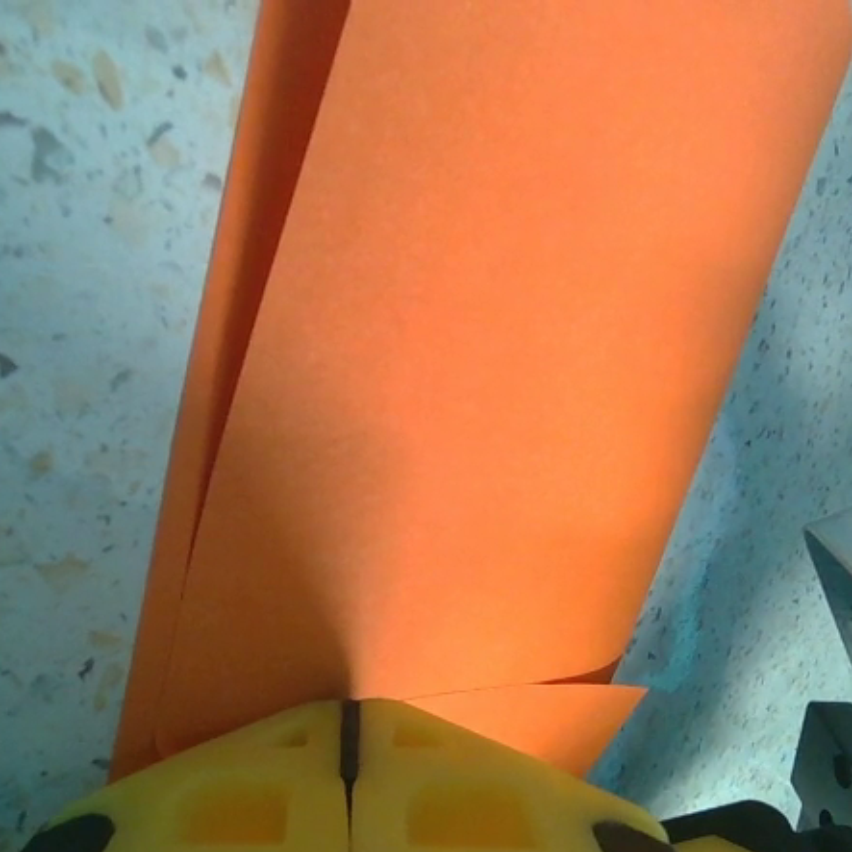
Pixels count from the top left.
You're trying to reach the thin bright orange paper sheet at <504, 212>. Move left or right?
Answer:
Right
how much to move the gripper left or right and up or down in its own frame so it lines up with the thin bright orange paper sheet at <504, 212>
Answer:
0.017 m right / 0.060 m up
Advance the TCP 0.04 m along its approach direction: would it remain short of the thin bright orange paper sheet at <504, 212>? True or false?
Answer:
False
